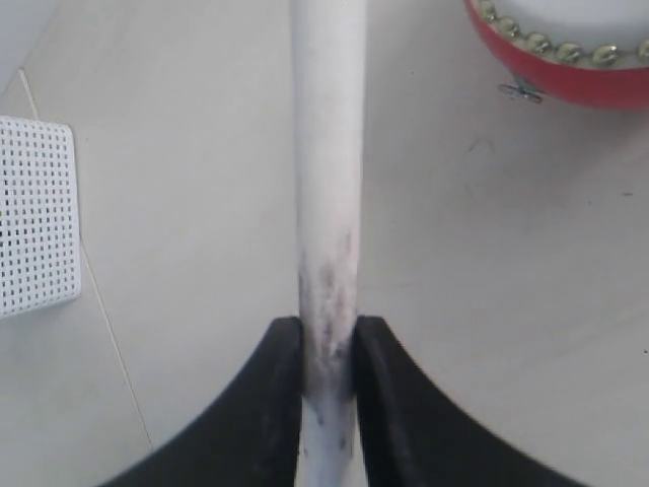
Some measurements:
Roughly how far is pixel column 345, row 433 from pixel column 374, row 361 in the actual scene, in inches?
1.0 in

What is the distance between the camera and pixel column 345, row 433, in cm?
10.8 cm

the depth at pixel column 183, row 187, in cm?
44.3 cm

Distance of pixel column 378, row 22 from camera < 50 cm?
yes

